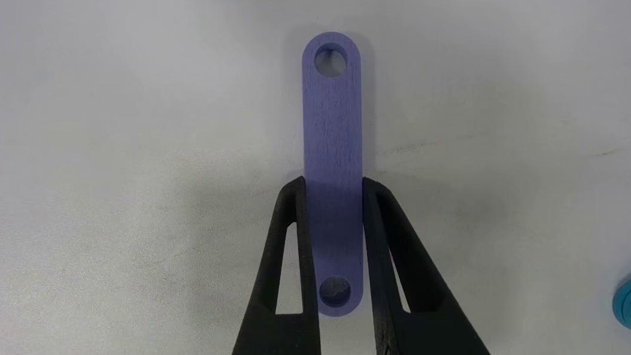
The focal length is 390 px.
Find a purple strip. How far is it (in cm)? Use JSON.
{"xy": [330, 92], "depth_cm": 11.2}
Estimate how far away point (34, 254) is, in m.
0.133
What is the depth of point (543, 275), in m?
0.128
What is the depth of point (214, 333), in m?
0.133
